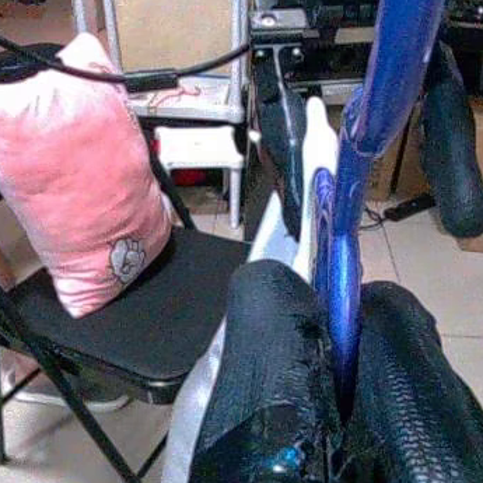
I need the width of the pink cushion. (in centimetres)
Roughly 22.9 cm.
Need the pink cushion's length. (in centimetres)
Estimated 33.8 cm.
